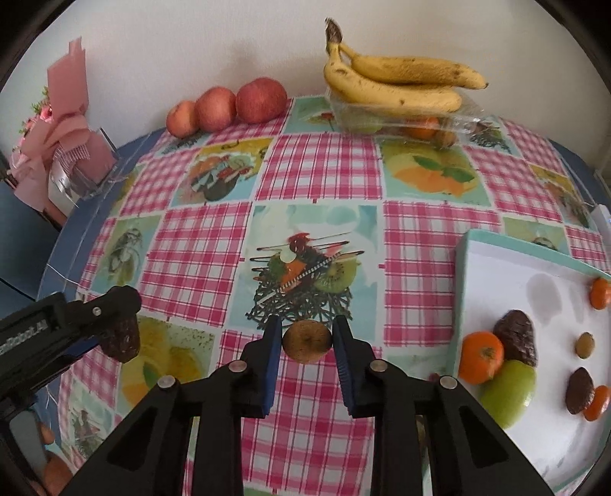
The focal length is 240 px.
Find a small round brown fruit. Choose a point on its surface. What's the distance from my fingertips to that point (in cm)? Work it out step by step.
Where the fingertips would meet: at (306, 326), depth ≈ 12.9 cm
Small round brown fruit: at (306, 341), depth ≈ 11.4 cm
Forward = object depth - fingertip depth = 11.4 - 12.9 = -1.5 cm
Right of the fingertips ≈ 0.0 cm
Down from the fingertips ≈ 0.4 cm
Distance = sqrt(forward^2 + right^2 + down^2) = sqrt((-1.5)^2 + 0.0^2 + 0.4^2) = 1.6 cm
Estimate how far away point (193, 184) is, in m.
0.26
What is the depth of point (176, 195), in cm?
25.3
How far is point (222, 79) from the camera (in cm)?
30.6
